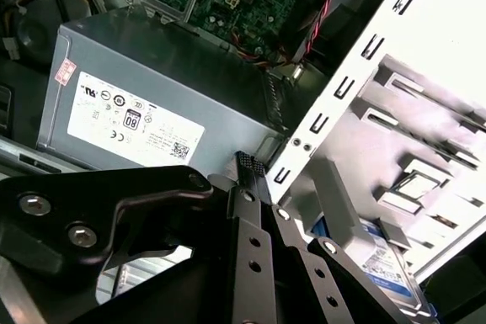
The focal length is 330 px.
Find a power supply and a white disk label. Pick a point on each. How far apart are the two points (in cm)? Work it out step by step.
Power supply: pixel (149, 105), depth ≈ 19.6 cm
White disk label: pixel (388, 268), depth ≈ 34.6 cm
Offset in the image plane ≈ 25.3 cm
Depth offset = 34.6 - 19.6 = 15.0 cm
Total distance = √(offset in the image plane² + depth offset²) = √(25.3² + 15.0²) = 29.4 cm
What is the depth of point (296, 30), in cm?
22.9
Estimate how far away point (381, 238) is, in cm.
39.2
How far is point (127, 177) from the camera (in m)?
0.100
